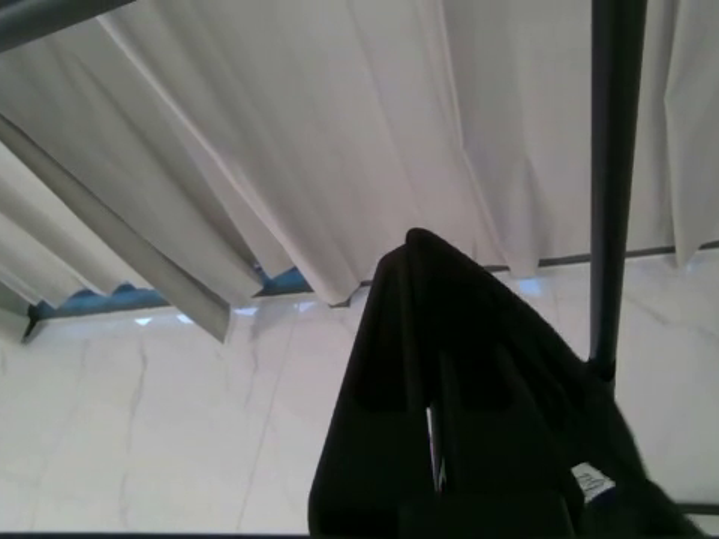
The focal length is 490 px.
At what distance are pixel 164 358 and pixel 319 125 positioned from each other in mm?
1010

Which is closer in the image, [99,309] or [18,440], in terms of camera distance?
[18,440]

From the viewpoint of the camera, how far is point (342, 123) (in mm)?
1130

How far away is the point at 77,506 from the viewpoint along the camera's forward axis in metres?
1.430

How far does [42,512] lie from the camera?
146.4cm

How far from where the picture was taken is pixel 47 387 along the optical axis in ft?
5.864

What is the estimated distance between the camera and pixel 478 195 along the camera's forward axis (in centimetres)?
118.0

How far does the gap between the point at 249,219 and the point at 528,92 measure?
0.793 meters

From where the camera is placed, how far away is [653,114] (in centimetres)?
99.0

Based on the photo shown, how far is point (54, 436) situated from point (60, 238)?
659 mm

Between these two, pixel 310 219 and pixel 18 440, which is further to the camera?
pixel 18 440

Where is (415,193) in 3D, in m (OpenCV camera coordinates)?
(0.147, -0.198, 1.273)

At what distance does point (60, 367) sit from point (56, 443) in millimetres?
324

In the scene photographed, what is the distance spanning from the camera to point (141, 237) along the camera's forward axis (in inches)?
54.30

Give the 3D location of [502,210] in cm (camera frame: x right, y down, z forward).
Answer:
(35.9, -14.9, 121.5)

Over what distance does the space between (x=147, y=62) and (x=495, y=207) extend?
82.6 centimetres

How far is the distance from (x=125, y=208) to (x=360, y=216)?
63.3cm

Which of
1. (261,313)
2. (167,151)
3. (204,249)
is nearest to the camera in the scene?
(167,151)

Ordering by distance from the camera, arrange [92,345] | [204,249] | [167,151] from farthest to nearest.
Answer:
[92,345] > [204,249] > [167,151]

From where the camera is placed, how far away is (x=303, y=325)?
1538 mm

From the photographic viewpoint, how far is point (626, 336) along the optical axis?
1.146 metres

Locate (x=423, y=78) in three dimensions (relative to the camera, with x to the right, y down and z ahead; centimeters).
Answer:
(13.2, -39.5, 100.2)

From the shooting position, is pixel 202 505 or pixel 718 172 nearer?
pixel 718 172
